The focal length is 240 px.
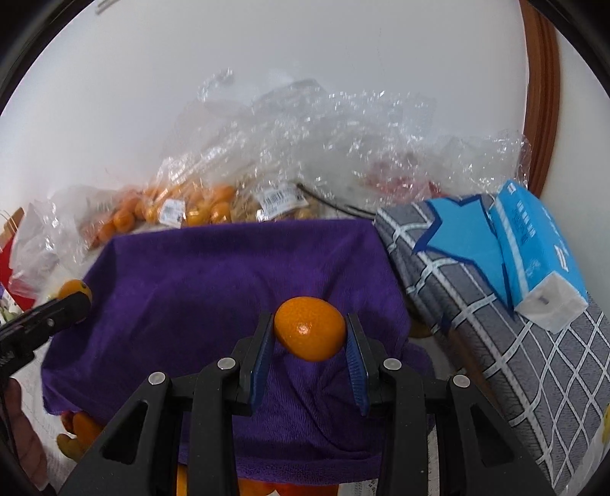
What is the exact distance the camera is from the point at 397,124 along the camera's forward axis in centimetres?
27.3

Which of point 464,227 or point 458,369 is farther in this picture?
point 464,227

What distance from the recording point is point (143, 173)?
0.340 metres

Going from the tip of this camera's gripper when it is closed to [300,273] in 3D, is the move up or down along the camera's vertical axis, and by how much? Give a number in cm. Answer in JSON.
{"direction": "up", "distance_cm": 2.4}

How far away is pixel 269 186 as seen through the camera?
27.7cm

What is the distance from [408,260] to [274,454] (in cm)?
17.2

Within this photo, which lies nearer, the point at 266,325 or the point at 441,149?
the point at 266,325

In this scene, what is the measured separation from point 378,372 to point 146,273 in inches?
10.43

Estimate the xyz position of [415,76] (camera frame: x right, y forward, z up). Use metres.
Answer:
(0.163, 0.250, 0.281)

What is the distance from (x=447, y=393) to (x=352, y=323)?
0.176 feet

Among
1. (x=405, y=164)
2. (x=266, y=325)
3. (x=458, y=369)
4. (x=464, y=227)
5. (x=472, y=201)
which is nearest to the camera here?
(x=266, y=325)

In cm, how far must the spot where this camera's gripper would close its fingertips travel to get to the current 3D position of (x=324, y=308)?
2.8

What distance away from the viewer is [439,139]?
0.977 feet

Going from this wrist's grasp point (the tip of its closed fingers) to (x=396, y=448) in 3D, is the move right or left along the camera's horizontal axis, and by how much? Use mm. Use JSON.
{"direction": "right", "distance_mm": 20}

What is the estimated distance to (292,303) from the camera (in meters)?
0.112

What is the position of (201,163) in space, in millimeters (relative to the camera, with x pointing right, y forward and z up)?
(-160, 303, 143)

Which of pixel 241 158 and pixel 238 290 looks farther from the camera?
pixel 241 158

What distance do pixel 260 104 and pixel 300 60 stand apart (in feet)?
0.303

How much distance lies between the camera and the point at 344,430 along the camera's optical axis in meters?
0.115

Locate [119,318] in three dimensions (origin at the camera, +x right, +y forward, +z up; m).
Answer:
(-0.201, 0.183, -0.061)

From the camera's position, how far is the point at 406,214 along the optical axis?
19.8cm

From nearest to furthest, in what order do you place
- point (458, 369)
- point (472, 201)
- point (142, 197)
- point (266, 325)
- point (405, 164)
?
point (266, 325) < point (458, 369) < point (472, 201) < point (405, 164) < point (142, 197)

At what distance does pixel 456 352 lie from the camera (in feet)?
0.445

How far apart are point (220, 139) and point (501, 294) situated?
39.5 centimetres

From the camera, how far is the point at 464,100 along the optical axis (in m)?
0.261

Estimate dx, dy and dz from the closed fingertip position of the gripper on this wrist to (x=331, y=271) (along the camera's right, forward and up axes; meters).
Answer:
(0.018, 0.074, 0.027)

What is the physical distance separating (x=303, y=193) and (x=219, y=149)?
15.6cm
